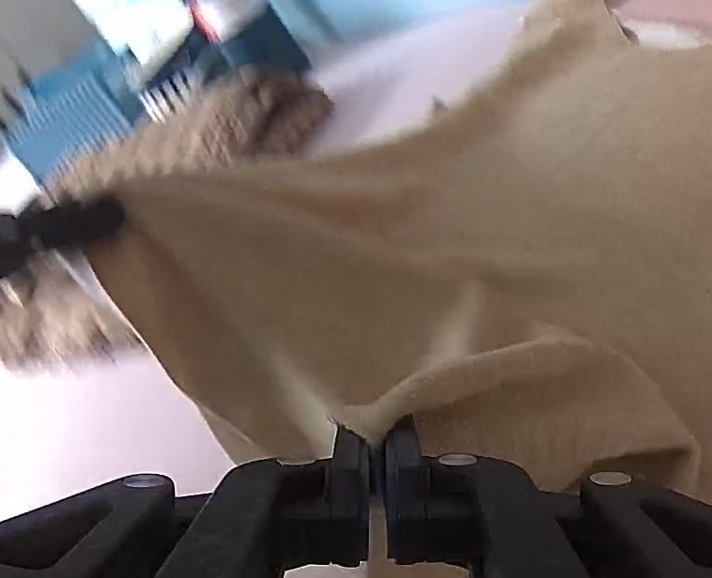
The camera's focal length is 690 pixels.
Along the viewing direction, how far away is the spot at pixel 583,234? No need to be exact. Along the camera's viewing axis, the spot at pixel 583,234 is 0.29 m out.
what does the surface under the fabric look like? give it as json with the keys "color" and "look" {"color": "pale pinkish white", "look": "smooth and flat"}
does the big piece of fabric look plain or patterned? plain, no pattern
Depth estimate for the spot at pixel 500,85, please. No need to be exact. Along the camera's viewing axis, the spot at pixel 500,85 is 0.41 m out.
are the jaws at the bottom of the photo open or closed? closed on the fabric
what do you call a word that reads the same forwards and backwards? it's called a palindrome.
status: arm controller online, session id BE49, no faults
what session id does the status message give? the session id is BE49.
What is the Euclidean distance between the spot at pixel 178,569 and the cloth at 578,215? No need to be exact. Between the spot at pixel 178,569 and the cloth at 578,215, the distance is 0.27 m.
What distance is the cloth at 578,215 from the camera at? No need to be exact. The range from the camera to the cloth at 578,215 is 0.31 m.
